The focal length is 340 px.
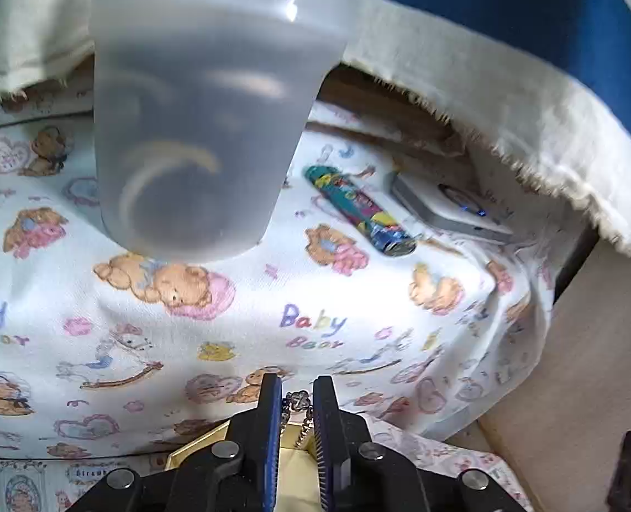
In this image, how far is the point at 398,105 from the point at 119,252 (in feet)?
0.75

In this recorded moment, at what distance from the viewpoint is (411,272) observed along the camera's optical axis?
0.16 meters

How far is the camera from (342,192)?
0.624 feet

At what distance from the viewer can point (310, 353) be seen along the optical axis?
0.15m

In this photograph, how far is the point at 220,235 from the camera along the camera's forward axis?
0.12m

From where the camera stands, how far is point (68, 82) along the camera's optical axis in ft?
0.42

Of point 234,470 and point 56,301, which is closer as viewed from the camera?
point 234,470

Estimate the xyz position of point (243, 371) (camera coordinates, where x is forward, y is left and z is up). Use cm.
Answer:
(15.0, 3.3, -5.4)

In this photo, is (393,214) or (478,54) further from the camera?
(393,214)

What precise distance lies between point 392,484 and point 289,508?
15.8 cm

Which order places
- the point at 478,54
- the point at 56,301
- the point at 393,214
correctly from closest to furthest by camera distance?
the point at 56,301, the point at 478,54, the point at 393,214

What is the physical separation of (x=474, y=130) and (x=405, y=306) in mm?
95

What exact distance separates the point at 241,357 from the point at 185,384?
0.03 meters

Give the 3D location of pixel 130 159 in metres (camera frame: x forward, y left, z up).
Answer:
(0.094, 0.058, 0.032)

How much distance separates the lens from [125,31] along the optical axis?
0.07 metres

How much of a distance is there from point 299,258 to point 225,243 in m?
0.03

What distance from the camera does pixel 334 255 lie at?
0.15 m

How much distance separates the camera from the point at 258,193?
12.0cm

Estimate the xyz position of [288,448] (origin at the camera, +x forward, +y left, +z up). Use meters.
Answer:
(0.201, 0.017, -0.128)

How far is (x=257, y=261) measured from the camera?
131 mm

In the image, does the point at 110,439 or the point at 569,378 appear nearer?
the point at 110,439

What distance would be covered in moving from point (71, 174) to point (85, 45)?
0.08 m

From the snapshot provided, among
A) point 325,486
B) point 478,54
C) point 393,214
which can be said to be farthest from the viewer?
point 393,214
